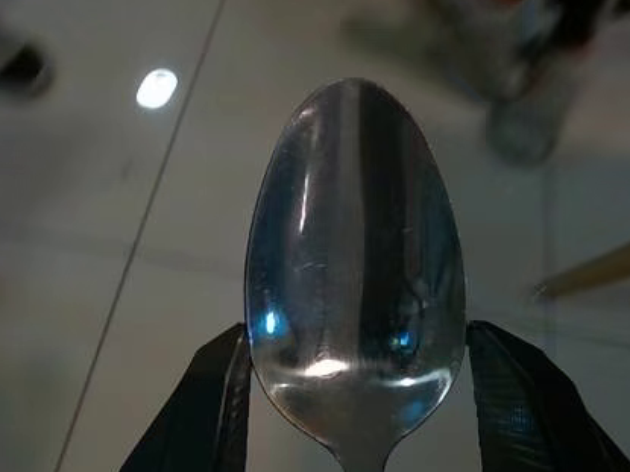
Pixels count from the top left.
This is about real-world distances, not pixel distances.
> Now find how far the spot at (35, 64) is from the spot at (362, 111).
about 898mm
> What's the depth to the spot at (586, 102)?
about 925mm
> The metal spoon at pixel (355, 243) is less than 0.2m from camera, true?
yes
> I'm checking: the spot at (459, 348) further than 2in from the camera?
yes
